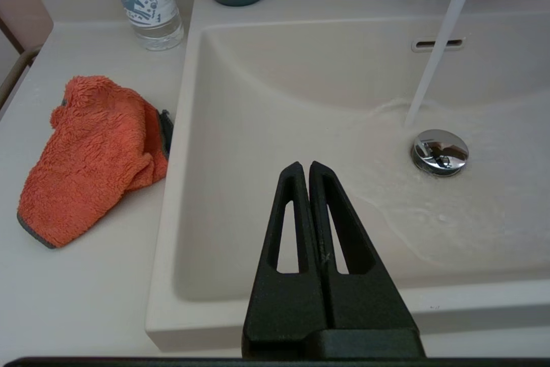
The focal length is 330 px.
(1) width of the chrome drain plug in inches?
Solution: 3 inches.
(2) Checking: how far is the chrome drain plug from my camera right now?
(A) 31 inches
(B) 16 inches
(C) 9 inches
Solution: (B) 16 inches
